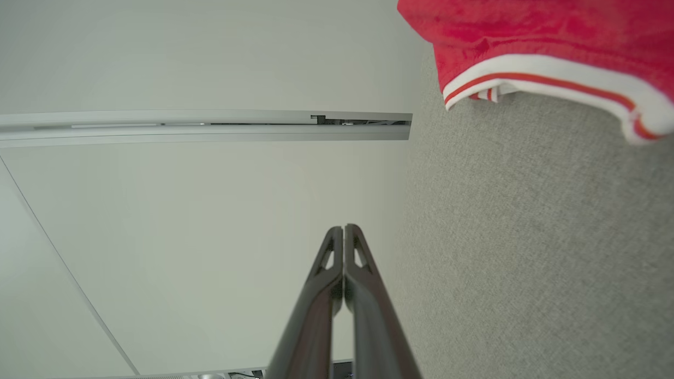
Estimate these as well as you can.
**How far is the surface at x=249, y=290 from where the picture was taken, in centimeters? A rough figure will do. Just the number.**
58

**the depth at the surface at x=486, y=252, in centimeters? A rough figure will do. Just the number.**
22

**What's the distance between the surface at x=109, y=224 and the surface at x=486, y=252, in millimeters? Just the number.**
598

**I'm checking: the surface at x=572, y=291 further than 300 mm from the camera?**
no

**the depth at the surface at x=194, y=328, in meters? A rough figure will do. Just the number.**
0.62

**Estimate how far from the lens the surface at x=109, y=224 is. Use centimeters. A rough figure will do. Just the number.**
48

